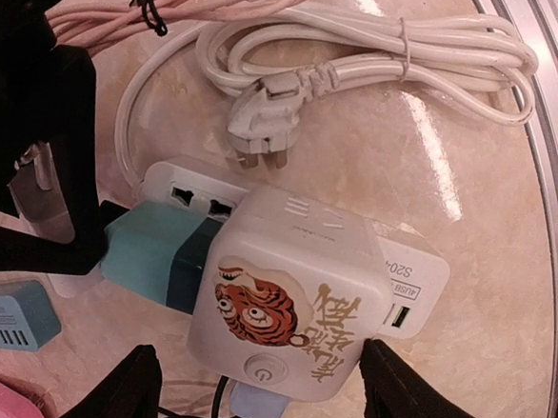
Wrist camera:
fingertip-to-white power strip at 199,188 lateral offset - Left 0.03 meters
fingertip-to-white plug block at 294,293 lateral offset - Right 0.01 meters
TCP to the white plug block at 294,293 along tool axis - 0.01 meters
up-down alignment to the white plug block at 294,293, tool frame - Up 0.02 meters
